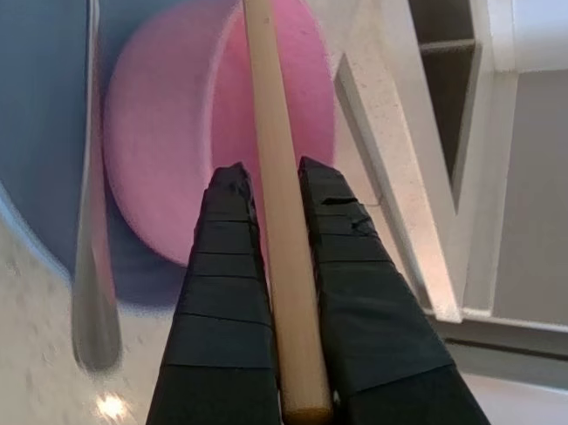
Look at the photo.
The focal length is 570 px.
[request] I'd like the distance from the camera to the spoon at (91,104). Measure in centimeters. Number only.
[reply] 18.7
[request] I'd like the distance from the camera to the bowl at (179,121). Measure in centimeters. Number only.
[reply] 17.2
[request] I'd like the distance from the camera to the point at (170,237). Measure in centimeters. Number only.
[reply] 19.3
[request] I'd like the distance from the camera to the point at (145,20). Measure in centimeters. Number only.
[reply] 21.7
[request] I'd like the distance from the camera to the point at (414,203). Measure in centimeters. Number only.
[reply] 71.5
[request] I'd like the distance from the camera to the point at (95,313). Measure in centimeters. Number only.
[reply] 16.3
